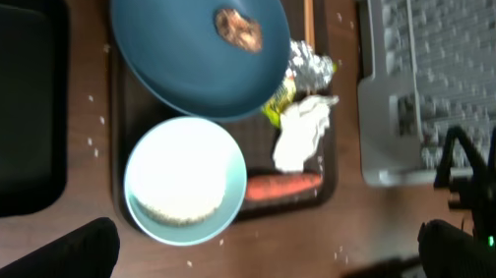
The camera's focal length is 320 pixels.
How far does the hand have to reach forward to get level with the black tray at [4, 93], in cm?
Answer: 17.7 centimeters
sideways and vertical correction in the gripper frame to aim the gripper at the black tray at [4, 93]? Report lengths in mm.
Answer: left by 223 millimeters, down by 22 millimeters
